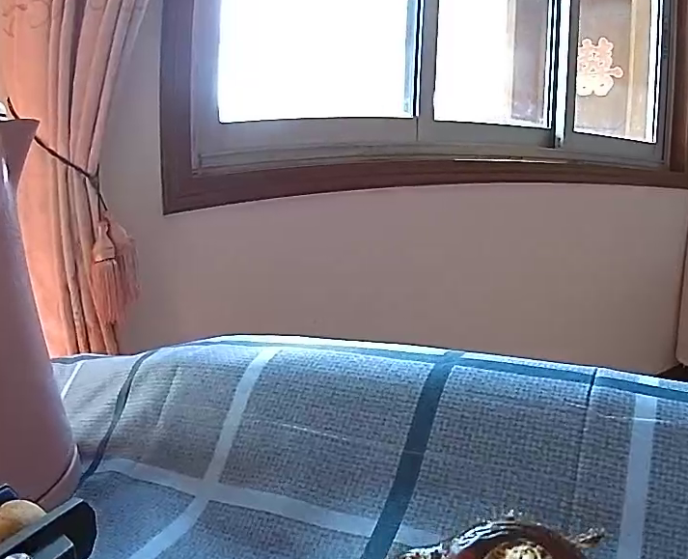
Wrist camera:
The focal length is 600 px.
### Guess how far the point at <348, 266> is from the lens.
Roughly 127.2cm from the viewpoint.

### Guess how far the point at <94, 95> is from the lens.
Roughly 84.1cm from the viewpoint.

### Guess how far the point at <355, 230> is from the lens.
Roughly 126.6cm from the viewpoint.

### Guess how far the point at <372, 36> is from the lens.
Roughly 131.7cm from the viewpoint.

### Guess how far the point at <261, 511> is from the lens.
Roughly 26.7cm from the viewpoint.

